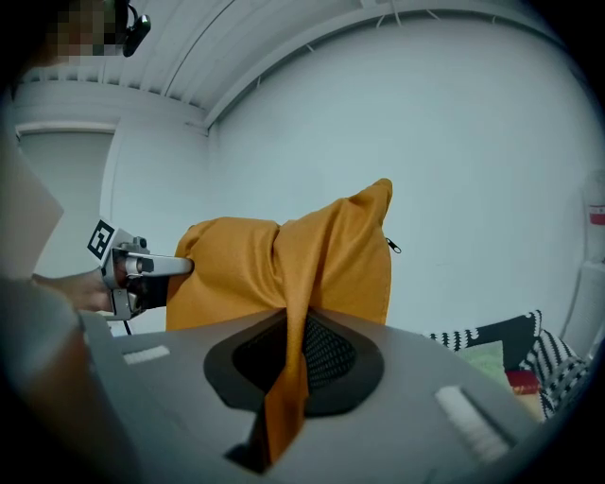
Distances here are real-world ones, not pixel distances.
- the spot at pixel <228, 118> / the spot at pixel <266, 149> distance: 0.88 meters
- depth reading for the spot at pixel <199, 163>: 1.27 meters
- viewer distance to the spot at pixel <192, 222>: 1.20 meters
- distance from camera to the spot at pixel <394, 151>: 0.57 meters
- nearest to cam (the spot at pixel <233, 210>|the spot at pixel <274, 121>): the spot at pixel <274, 121>
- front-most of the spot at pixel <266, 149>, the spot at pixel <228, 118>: the spot at pixel <266, 149>
